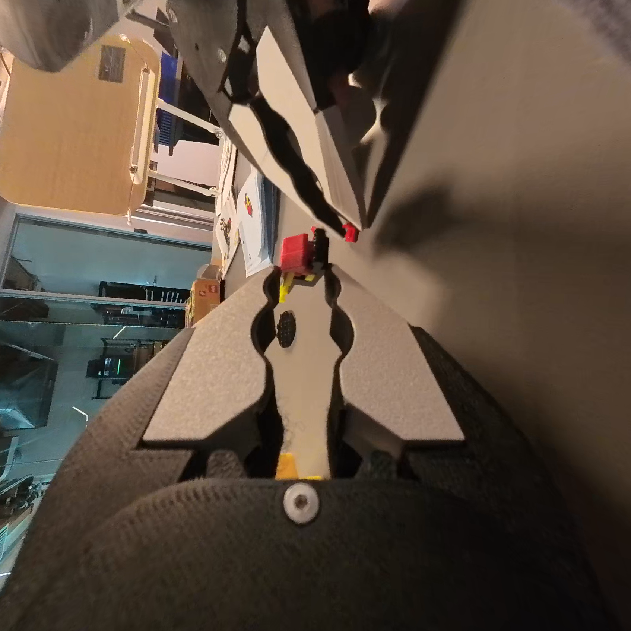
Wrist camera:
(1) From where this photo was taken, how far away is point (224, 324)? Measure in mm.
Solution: 95 mm
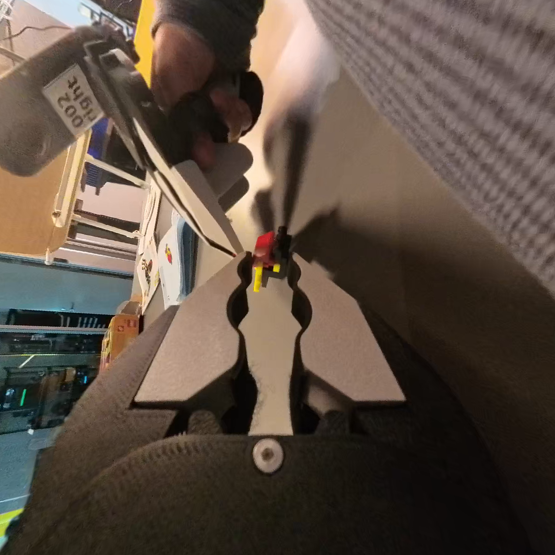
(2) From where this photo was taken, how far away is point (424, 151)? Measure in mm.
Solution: 92 mm
